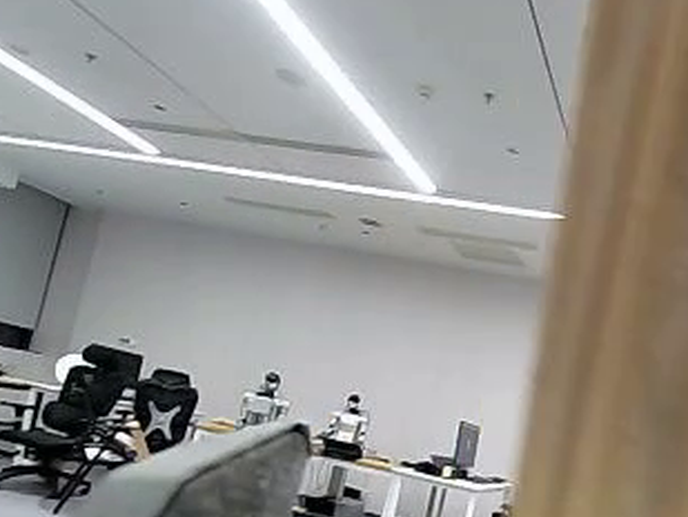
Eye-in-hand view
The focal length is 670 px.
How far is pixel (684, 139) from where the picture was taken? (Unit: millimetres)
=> 92 millimetres, roughly.
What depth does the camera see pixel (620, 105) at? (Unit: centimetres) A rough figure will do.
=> Its depth is about 10 centimetres.
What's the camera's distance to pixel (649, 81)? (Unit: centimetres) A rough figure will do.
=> 10 centimetres.
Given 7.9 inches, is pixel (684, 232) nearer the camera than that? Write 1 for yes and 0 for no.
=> 1
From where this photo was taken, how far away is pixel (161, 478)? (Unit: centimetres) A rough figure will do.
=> The camera is 7 centimetres from pixel (161, 478).
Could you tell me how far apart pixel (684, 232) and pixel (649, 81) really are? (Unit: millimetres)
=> My estimate is 22 millimetres.
